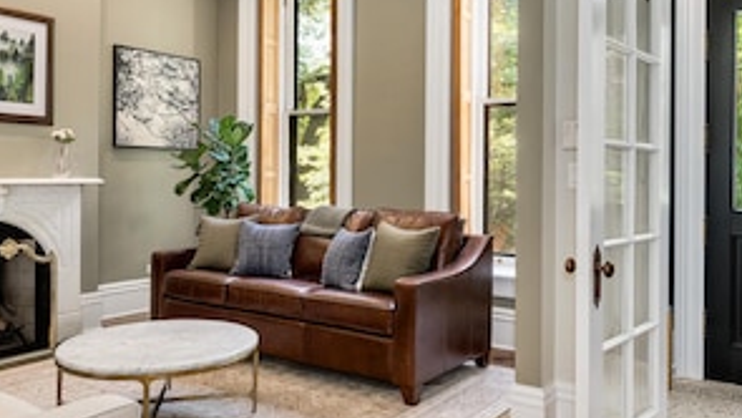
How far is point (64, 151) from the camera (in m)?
4.766
